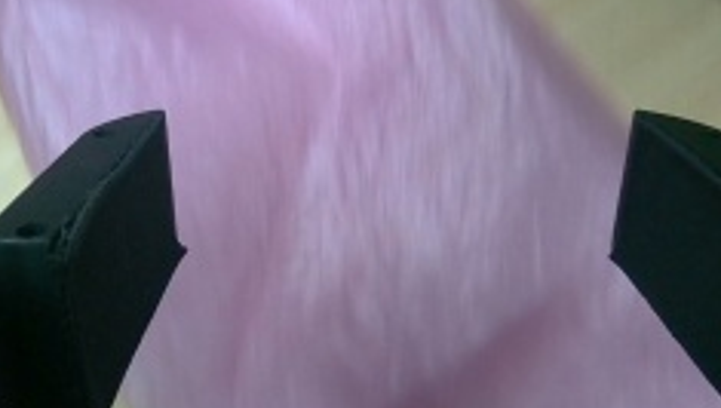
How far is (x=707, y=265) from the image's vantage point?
79 millimetres

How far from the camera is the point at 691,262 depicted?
0.268ft

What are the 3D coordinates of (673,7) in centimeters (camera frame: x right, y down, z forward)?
(7.8, -4.9, 16.4)

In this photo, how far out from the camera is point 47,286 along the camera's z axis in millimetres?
70

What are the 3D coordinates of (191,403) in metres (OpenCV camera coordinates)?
(-0.038, 0.045, 0.154)

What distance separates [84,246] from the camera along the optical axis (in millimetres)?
73

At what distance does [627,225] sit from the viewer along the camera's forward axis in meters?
0.10

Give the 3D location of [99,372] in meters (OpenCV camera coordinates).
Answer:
(-0.030, 0.019, 0.078)

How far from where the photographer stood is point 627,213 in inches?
3.87

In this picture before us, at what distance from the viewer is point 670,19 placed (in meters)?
0.16

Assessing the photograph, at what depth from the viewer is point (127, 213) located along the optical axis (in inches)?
3.34

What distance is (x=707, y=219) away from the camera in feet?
0.26
